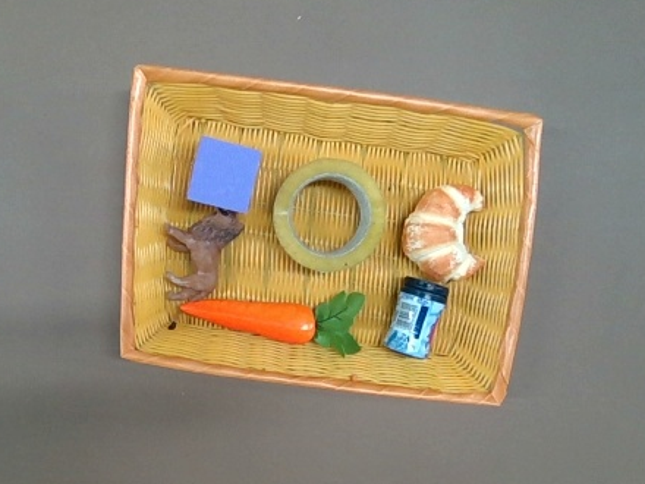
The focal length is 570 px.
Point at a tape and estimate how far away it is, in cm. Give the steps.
Location: (345, 173)
Endpoints: (290, 175), (369, 254)
Apparent span = sqrt((369 - 290)^2 + (254 - 175)^2) = 112 px
True span: about 11.0 cm
Distance = focal length * true span / apparent span = 570 * 11.0 / 112 = 56.0 cm
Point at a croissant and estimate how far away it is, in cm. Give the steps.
Location: (433, 232)
Endpoints: (442, 185), (442, 280)
Apparent span = 280 - 185 = 95 px
True span: about 9.6 cm
Distance = focal length * true span / apparent span = 570 * 9.6 / 95 = 57.6 cm
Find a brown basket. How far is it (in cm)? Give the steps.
Location: (417, 144)
Endpoints: (125, 213), (528, 262)
Apparent span = sqrt((528 - 125)^2 + (262 - 213)^2) = 406 px
True span: about 39.8 cm
Distance = focal length * true span / apparent span = 570 * 39.8 / 406 = 55.9 cm
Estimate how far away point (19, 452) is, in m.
0.641
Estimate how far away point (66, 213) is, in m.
0.608
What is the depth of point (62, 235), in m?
0.610
